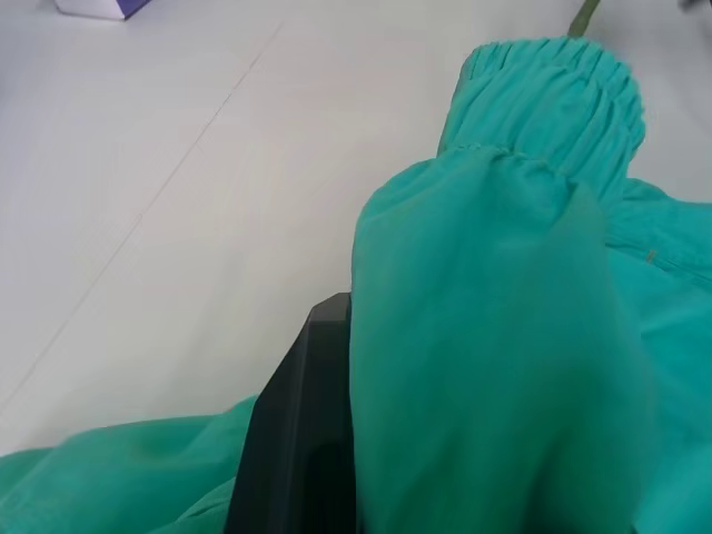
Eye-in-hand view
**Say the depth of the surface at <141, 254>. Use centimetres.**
26.5 cm

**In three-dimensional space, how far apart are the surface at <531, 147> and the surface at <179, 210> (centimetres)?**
24.7 cm

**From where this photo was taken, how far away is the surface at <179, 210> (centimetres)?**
28.4 cm

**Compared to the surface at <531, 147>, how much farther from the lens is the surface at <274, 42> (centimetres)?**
31.0 cm

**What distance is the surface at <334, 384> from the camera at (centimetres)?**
6.3 cm

